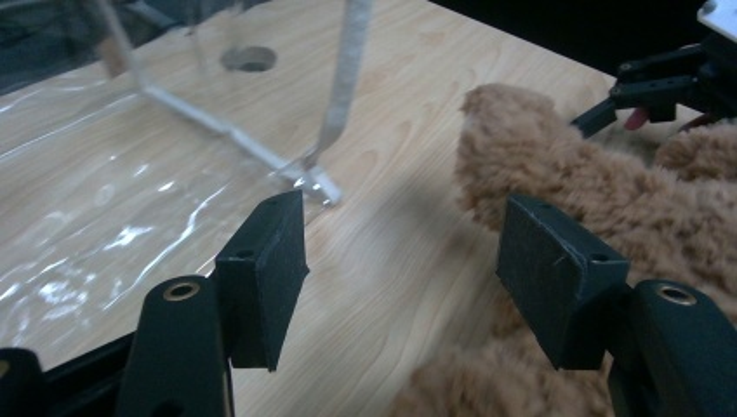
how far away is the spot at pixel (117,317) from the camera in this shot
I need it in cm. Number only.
19.3
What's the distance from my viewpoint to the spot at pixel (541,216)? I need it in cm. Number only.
8.8
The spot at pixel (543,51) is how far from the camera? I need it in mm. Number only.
419
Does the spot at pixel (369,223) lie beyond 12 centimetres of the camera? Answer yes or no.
Yes.
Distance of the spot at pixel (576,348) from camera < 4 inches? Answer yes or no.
Yes.
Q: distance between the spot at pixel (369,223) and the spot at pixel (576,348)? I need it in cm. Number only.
17.8
